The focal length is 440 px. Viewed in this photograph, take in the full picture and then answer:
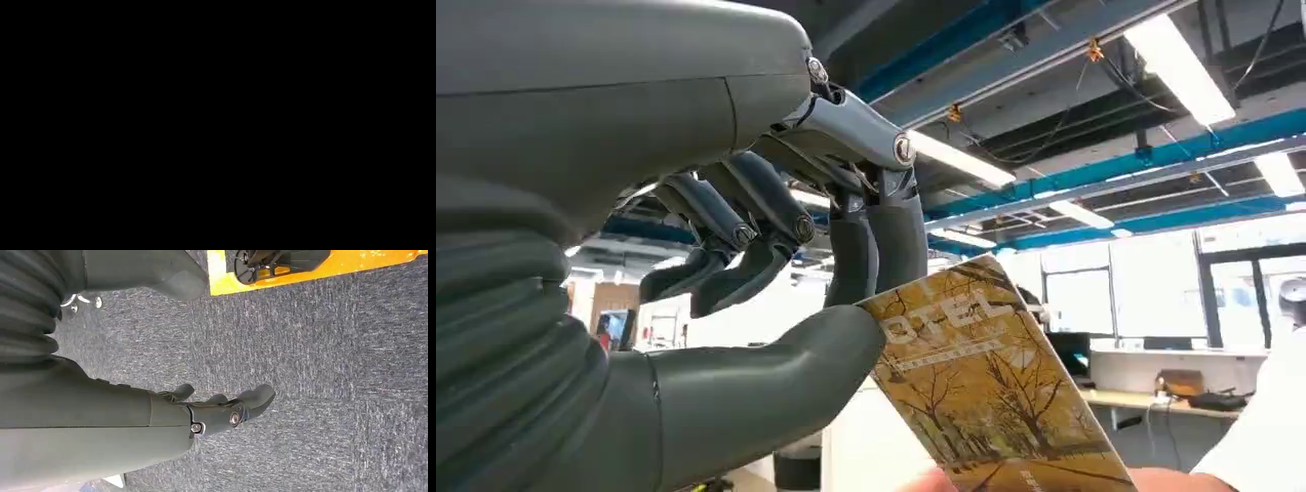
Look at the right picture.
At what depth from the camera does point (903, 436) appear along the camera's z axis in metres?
0.455

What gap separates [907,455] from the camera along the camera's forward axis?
45.4cm
